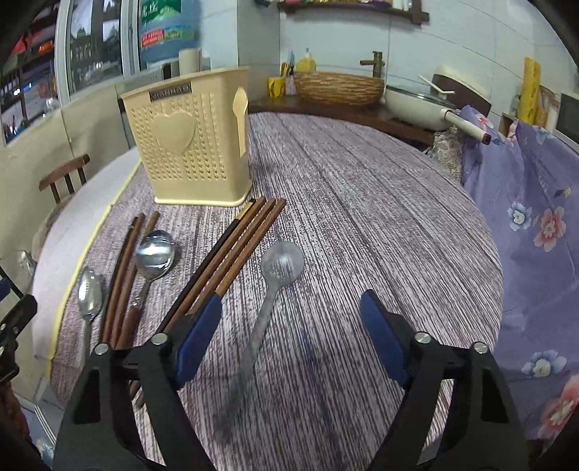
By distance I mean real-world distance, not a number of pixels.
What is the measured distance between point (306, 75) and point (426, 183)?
2.080 ft

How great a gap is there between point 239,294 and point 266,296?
23 millimetres

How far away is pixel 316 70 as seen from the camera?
95.0cm

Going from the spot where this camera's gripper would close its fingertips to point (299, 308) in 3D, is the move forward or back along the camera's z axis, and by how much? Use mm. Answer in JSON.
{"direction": "forward", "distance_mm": 31}

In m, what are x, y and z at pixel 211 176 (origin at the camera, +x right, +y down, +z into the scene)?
(-0.087, -0.064, 0.232)

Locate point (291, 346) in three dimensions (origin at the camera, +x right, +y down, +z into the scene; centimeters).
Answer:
(0.1, 7.6, 13.8)

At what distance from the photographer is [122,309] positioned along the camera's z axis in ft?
0.472

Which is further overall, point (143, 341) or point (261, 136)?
point (261, 136)

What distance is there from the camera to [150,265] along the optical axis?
0.170m

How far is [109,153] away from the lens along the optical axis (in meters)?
0.733

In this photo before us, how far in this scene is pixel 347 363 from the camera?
0.417 ft

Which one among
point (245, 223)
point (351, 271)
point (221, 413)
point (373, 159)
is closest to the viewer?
point (221, 413)

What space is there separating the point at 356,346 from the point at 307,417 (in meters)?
0.060

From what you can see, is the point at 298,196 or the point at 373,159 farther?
the point at 373,159

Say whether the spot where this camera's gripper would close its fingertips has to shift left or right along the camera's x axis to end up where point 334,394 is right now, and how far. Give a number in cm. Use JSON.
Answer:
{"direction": "right", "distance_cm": 2.7}

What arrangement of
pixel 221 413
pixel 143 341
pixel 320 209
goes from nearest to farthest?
1. pixel 221 413
2. pixel 143 341
3. pixel 320 209

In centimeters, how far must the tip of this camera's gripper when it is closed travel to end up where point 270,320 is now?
3.8

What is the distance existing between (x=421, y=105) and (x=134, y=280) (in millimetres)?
819

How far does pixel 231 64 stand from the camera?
731mm

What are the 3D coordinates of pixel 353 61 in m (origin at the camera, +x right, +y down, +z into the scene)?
(0.322, -0.880, 0.853)

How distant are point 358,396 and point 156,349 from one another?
12.0 centimetres

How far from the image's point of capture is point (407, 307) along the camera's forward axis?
0.157 meters

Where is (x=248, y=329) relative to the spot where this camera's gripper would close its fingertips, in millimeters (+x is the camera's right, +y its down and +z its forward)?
(-31, 31, 18)

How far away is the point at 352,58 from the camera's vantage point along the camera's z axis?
842 millimetres

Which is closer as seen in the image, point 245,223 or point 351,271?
point 351,271

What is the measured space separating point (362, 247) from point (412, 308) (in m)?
0.076

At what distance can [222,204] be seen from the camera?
0.253 m
